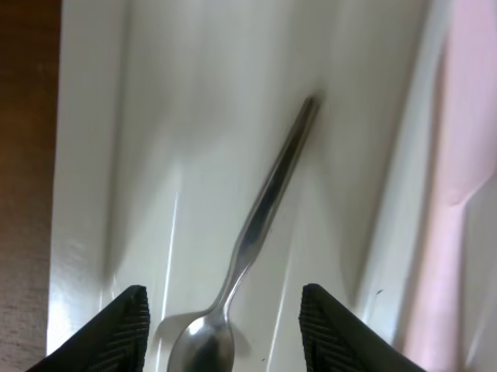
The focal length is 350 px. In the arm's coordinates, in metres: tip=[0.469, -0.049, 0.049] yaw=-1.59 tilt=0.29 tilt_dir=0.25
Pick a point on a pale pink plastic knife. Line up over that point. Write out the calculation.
Pale pink plastic knife: at (469, 121)
Going straight down, the gripper lands at: (233, 242)
Error right in the image ~ 0.085 m
Error up in the image ~ 0.050 m
Image right, in the arm's axes = (cos(yaw), sin(yaw)) = (cos(-1.59), sin(-1.59)) = (-0.019, -1.000)
Image up, in the arm's axes = (-sin(yaw), cos(yaw)) = (1.000, -0.019)
Move = error right * image right + error up * image up = 0.085 * (-0.019, -1.000) + 0.050 * (1.000, -0.019) = (0.048, -0.086) m
New position = tip + move = (0.469, -0.049) + (0.048, -0.086) = (0.517, -0.135) m
Length of the move = sqrt(0.048**2 + (-0.086)**2) = 0.098 m
Lined up already (within 0.02 m)? 0.098 >= 0.02, so no
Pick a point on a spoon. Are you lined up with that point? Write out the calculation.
Spoon: at (202, 352)
Going straight down, the gripper lands at: (233, 242)
Error right in the image ~ -0.013 m
Error up in the image ~ -0.051 m
Image right, in the arm's axes = (cos(yaw), sin(yaw)) = (cos(-1.59), sin(-1.59)) = (-0.019, -1.000)
Image up, in the arm's axes = (-sin(yaw), cos(yaw)) = (1.000, -0.019)
Move = error right * image right + error up * image up = -0.013 * (-0.019, -1.000) + (-0.051) * (1.000, -0.019) = (-0.051, 0.014) m
New position = tip + move = (0.469, -0.049) + (-0.051, 0.014) = (0.418, -0.035) m
Length of the move = sqrt((-0.051)**2 + 0.014**2) = 0.053 m
Lined up (within 0.02 m)? 0.053 >= 0.02, so no
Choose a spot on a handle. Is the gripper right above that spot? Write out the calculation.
Handle: at (262, 214)
Going straight down, the gripper lands at: (233, 242)
Error right in the image ~ 0.012 m
Error up in the image ~ 0.012 m
Image right, in the arm's axes = (cos(yaw), sin(yaw)) = (cos(-1.59), sin(-1.59)) = (-0.019, -1.000)
Image up, in the arm's axes = (-sin(yaw), cos(yaw)) = (1.000, -0.019)
Move = error right * image right + error up * image up = 0.012 * (-0.019, -1.000) + 0.012 * (1.000, -0.019) = (0.012, -0.012) m
New position = tip + move = (0.469, -0.049) + (0.012, -0.012) = (0.481, -0.061) m
Length of the move = sqrt(0.012**2 + (-0.012)**2) = 0.017 m
Lined up (within 0.02 m)? 0.017 < 0.02, so yes
